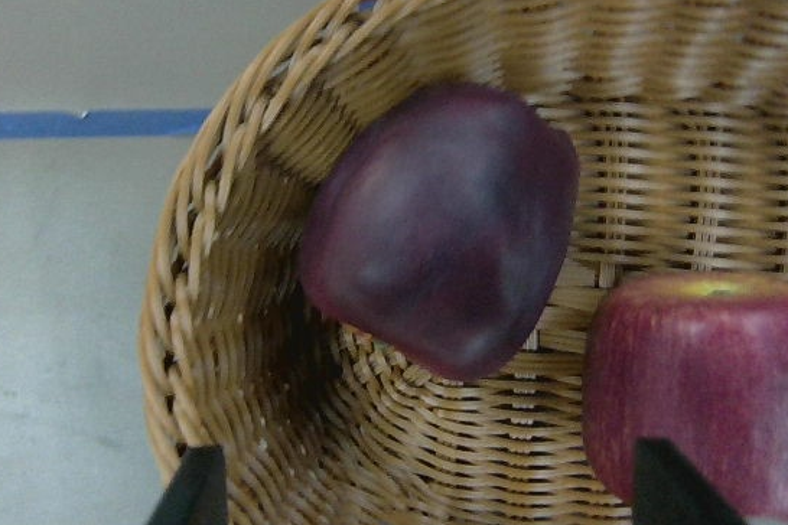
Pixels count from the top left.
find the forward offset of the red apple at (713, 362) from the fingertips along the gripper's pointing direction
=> About 32 mm.
